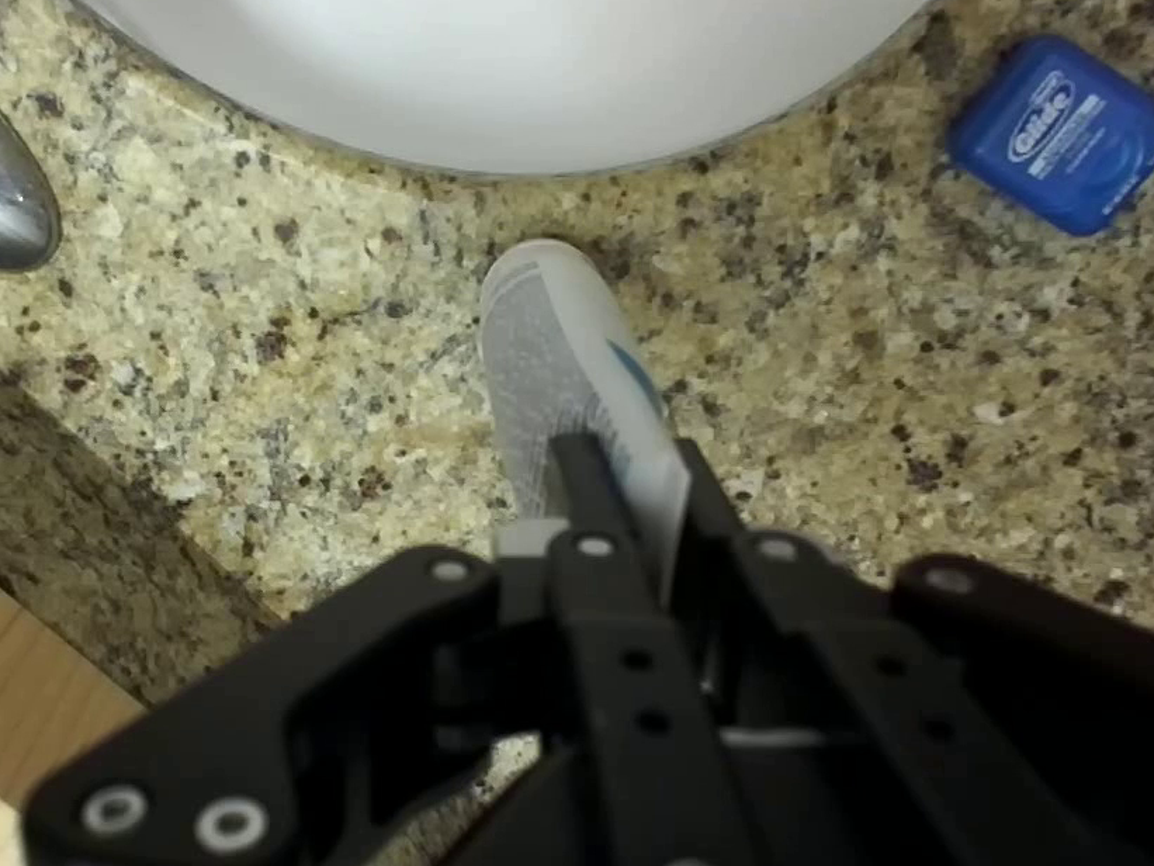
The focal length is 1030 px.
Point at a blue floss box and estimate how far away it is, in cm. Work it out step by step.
Pixel: (1064, 135)
Opposite edges: (988, 85), (1138, 185)
Size in the image = √((1138 - 988)² + (185 - 85)²) = 180 px
Actual size ≈ 4.9 cm
Depth = focal length × actual size / size in the image = 1030 × 4.9 / 180 = 28.0 cm
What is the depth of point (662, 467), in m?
0.15
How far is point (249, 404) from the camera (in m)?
0.36
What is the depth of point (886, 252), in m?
0.32
